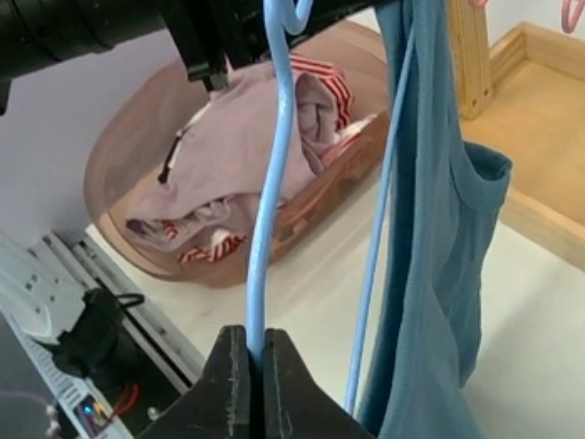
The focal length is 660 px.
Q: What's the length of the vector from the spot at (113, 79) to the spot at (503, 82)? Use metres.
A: From the spot at (113, 79) to the spot at (503, 82) it is 0.532m.
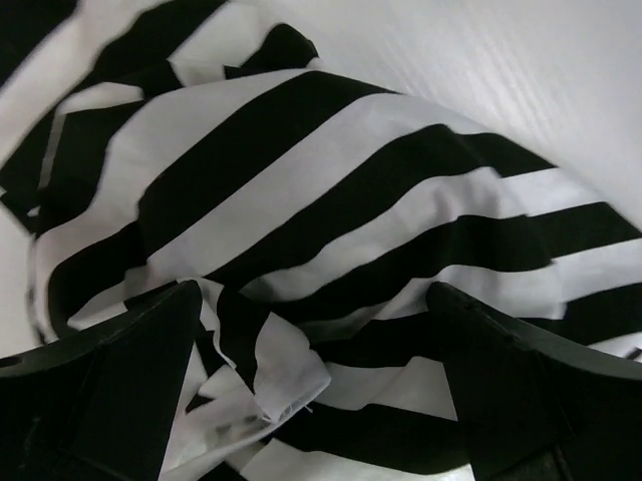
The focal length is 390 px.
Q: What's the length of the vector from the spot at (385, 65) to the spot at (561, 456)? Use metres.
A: From the spot at (385, 65) to the spot at (561, 456) it is 0.155m.
